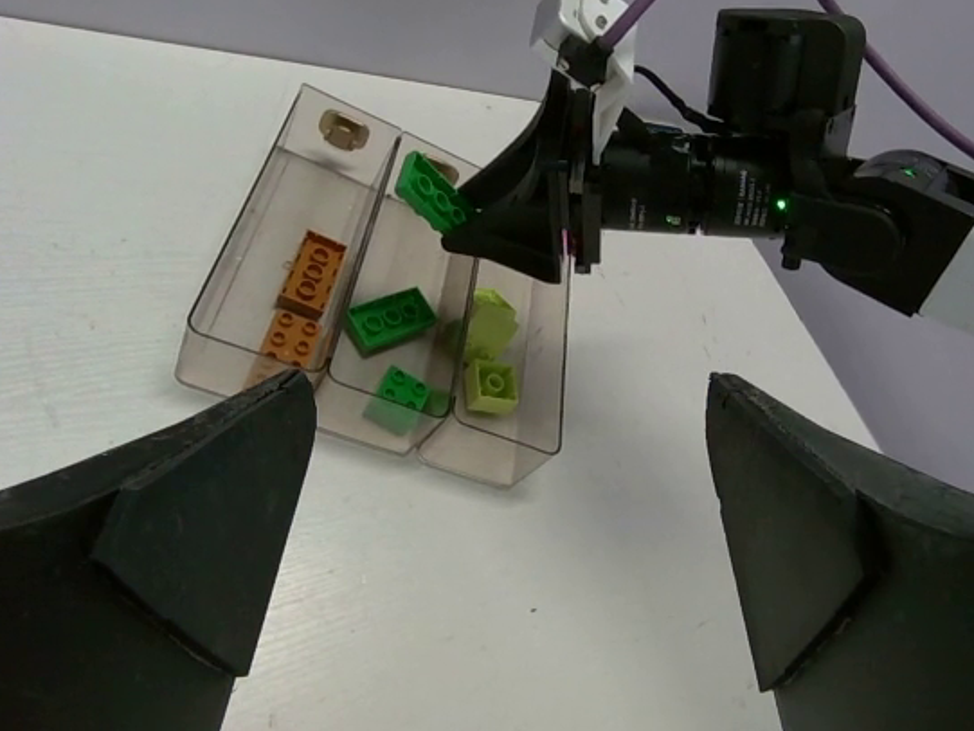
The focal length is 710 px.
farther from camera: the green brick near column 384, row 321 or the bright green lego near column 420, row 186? the green brick
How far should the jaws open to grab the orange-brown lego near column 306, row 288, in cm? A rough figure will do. 3 centimetres
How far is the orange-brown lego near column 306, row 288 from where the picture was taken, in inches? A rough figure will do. 19 inches
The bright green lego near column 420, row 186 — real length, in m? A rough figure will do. 0.05 metres
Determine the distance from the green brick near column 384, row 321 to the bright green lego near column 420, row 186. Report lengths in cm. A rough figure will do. 11 centimetres
